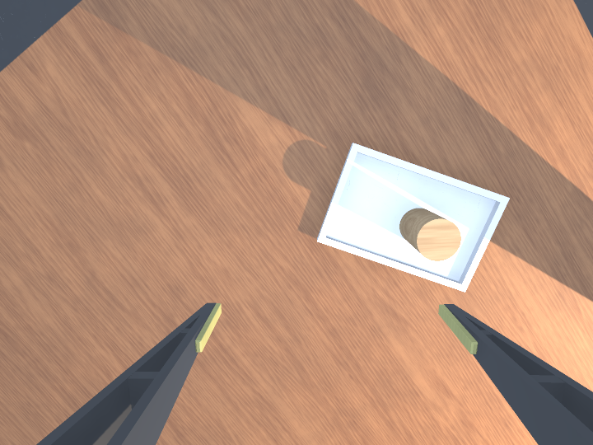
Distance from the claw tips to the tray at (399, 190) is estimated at 30.3 centimetres.
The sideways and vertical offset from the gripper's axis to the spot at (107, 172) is 25.1 centimetres left and 3.4 centimetres up.
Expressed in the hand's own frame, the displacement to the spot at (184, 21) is 14.6 centimetres left, 20.2 centimetres up and 29.4 centimetres forward.
